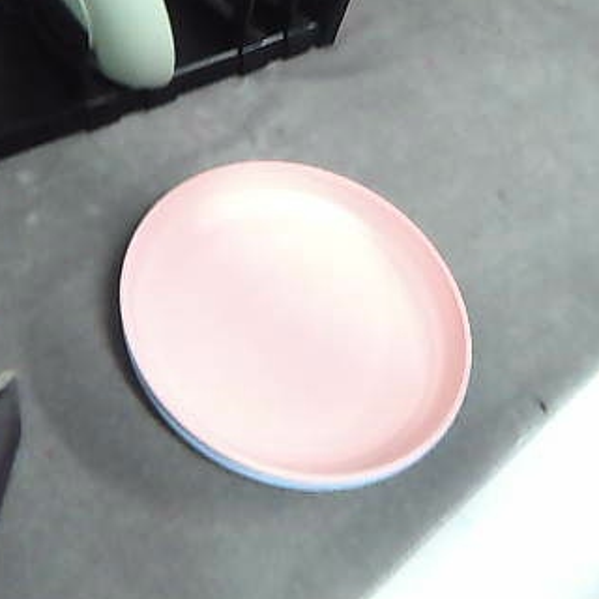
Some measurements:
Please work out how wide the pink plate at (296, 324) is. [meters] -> 0.199 m
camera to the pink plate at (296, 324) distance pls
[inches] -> 19.2 in
